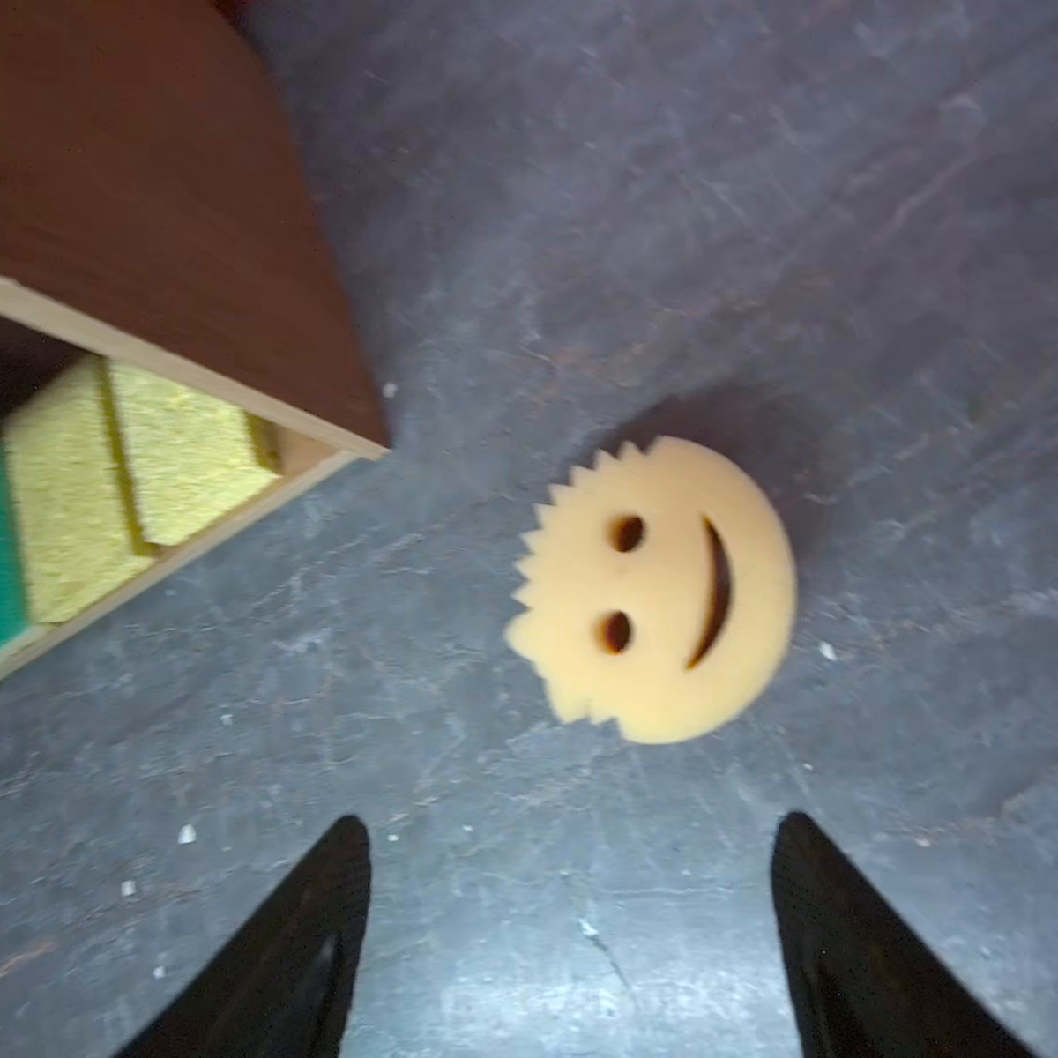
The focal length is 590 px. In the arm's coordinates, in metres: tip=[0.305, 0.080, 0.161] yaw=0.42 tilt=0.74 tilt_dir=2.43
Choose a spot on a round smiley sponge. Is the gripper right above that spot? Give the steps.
Round smiley sponge: at (651, 629)
Going straight down, the gripper lands at: (678, 739)
Gap right in the picture ≈ -0.008 m
Gap up in the picture ≈ 0.034 m
Picture right, in the arm's axes = (cos(yaw), sin(yaw)) = (cos(0.42), sin(0.42)) = (0.913, 0.408)
Picture up, in the arm's axes = (-sin(yaw), cos(yaw)) = (-0.408, 0.913)
Move = gap right · picture right + gap up · picture up = -0.008 · (0.913, 0.408) + 0.034 · (-0.408, 0.913) = (-0.021, 0.028) m
Goal = tip + move = (0.305, 0.080) + (-0.021, 0.028) = (0.284, 0.108) m
Length of the move = √((-0.021)² + 0.028²) = 0.035 m
Lined up (within 0.02 m)? 0.035 ≥ 0.02, so no
